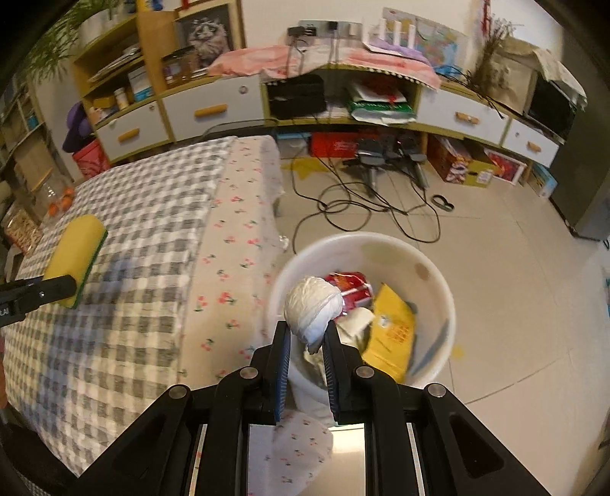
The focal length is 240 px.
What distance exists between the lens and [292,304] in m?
0.117

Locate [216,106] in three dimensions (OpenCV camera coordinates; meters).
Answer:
(-0.300, -0.543, 0.609)

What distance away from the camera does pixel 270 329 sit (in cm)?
20.7

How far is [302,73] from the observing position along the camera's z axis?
1.784 ft

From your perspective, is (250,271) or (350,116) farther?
(350,116)

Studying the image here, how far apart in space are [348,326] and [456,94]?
907 mm

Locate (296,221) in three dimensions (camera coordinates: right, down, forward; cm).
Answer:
(-2.8, -14.0, 68.7)

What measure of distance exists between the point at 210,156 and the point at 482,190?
41.56 inches

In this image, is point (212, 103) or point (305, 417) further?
point (212, 103)

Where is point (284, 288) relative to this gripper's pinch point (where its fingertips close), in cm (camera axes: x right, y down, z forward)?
(-2.2, -1.7, 10.5)

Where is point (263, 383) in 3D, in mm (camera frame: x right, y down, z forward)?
(-15, 39, 72)

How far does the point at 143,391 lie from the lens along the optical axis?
0.504 ft

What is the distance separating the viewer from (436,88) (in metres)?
0.533

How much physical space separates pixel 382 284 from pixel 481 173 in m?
0.904

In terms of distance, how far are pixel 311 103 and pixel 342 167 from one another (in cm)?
27.9

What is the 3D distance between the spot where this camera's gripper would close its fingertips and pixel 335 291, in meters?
0.030

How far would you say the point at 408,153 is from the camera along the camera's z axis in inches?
28.62

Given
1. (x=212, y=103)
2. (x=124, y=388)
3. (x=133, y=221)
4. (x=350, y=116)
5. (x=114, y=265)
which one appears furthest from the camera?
(x=350, y=116)

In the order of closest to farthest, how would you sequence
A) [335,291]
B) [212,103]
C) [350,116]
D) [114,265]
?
[335,291] → [114,265] → [212,103] → [350,116]

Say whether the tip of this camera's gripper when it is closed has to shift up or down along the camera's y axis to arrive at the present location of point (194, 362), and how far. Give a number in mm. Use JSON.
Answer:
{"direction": "down", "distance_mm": 46}

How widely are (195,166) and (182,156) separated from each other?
0.229ft

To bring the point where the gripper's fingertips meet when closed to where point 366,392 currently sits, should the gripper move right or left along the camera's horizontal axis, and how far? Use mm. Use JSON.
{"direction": "right", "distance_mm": 18}

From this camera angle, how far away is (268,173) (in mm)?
425

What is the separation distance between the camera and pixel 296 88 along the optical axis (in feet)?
1.989

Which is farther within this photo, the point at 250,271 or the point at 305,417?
the point at 305,417

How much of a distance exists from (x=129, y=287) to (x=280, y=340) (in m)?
0.225

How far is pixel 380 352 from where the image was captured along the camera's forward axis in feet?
0.724
